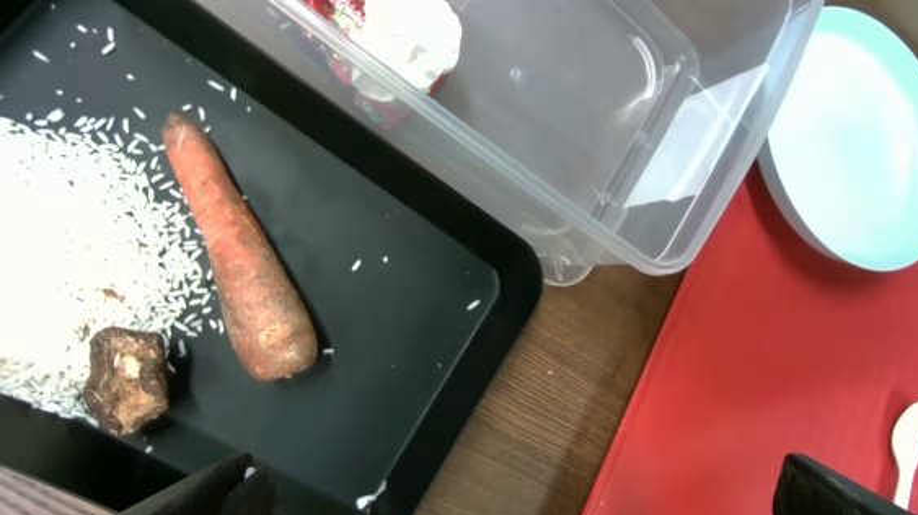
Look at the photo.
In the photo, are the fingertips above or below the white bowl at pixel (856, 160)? In the photo, the fingertips are below the white bowl at pixel (856, 160).
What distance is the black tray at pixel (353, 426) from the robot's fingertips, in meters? 0.199 m away.
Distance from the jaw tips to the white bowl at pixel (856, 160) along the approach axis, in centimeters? That'd be 32.1 cm.
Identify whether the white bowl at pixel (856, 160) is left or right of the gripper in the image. Right, I think.
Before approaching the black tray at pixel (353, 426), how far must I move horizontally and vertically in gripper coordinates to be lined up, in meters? You'd move 0.086 m to the left and 0.108 m down.
